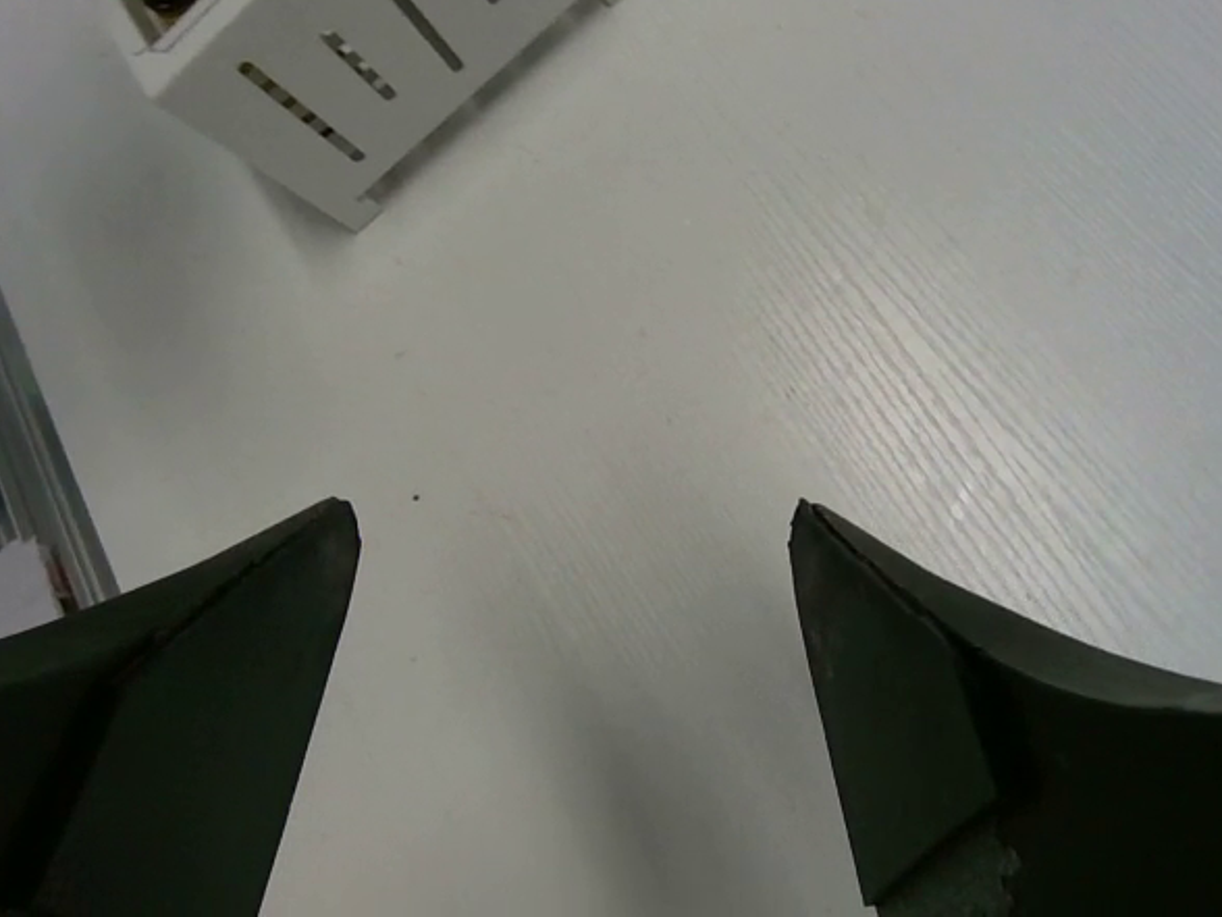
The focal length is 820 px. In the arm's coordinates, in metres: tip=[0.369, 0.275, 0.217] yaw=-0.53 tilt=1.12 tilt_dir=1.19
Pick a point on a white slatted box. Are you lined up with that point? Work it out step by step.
White slatted box: pixel (350, 32)
Where the gripper would land, going straight down: (731, 566)
Gap right in the picture ~ -0.132 m
Gap up in the picture ~ 0.206 m
Picture right, in the arm's axes = (cos(yaw), sin(yaw)) = (cos(-0.53), sin(-0.53)) = (0.863, -0.506)
Picture up, in the arm's axes = (-sin(yaw), cos(yaw)) = (0.506, 0.863)
Move = gap right * picture right + gap up * picture up = -0.132 * (0.863, -0.506) + 0.206 * (0.506, 0.863) = (-0.010, 0.245) m
Target = tip + move = (0.369, 0.275) + (-0.010, 0.245) = (0.359, 0.520) m
Length of the move = sqrt((-0.010)**2 + 0.245**2) = 0.245 m
Lined up (within 0.02 m)? 0.245 >= 0.02, so no
